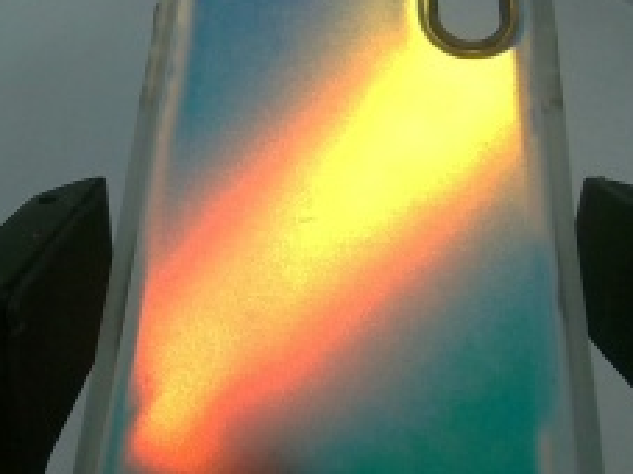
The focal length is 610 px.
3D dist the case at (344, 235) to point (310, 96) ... 2.3 centimetres
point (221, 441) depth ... 8.0 centimetres
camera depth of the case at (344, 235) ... 8.7 centimetres
